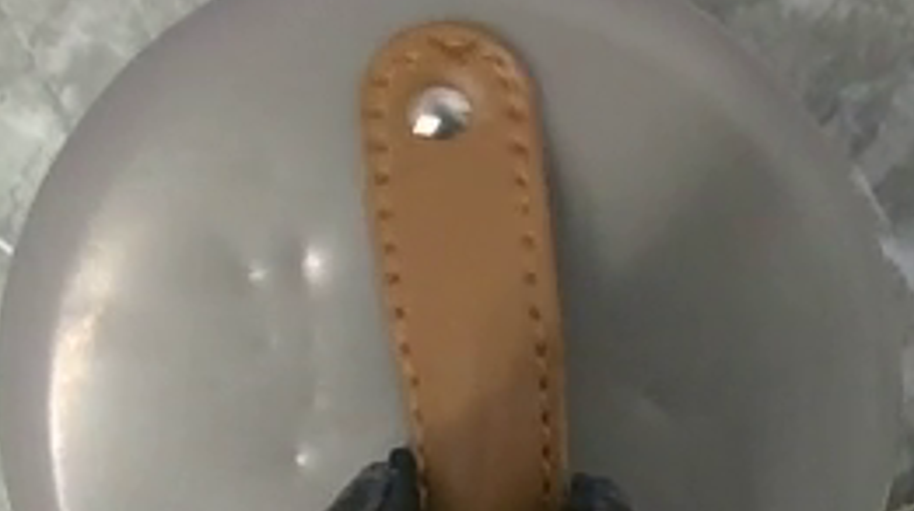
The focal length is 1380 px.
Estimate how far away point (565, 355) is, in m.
0.151
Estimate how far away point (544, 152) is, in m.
0.148
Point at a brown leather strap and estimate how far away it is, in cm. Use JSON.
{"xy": [453, 127], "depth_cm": 14.5}
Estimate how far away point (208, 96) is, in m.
0.151
